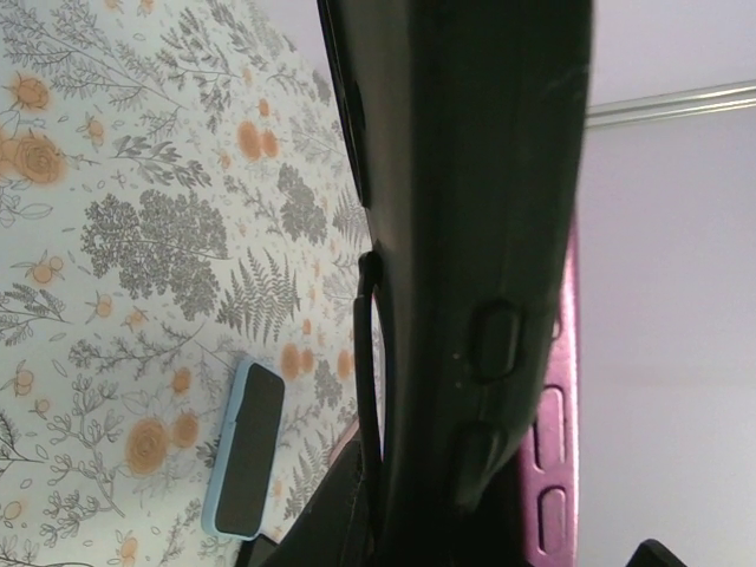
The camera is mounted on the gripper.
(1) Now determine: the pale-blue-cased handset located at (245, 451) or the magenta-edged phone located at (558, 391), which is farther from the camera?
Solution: the pale-blue-cased handset
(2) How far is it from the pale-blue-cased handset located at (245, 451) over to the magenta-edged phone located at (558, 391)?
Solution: about 17.8 inches
